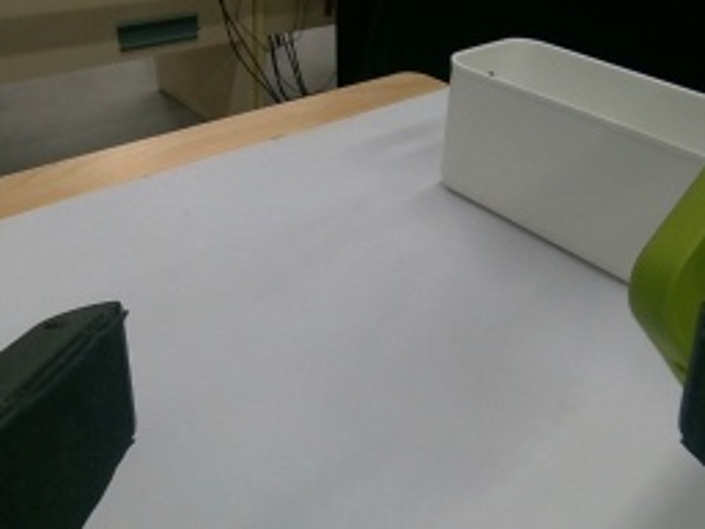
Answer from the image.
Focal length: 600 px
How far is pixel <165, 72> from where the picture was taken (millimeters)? 2053 mm.
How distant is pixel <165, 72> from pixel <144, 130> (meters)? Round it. 0.31 m.
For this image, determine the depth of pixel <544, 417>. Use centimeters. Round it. 28 cm.
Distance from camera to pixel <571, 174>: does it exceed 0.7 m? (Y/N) N.
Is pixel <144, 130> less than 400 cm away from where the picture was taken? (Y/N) Y.
